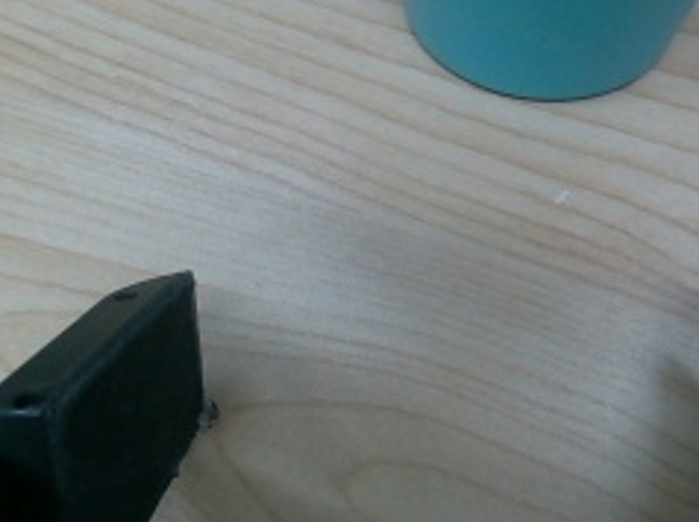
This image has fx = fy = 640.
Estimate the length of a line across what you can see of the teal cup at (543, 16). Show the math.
Real size ≈ 5.4 cm
Endpoints: (406, 16), (685, 16)
Apparent size = 685 - 406 = 279 px
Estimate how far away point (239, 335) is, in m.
0.11
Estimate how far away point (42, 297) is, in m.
0.11
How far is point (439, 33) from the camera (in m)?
0.13
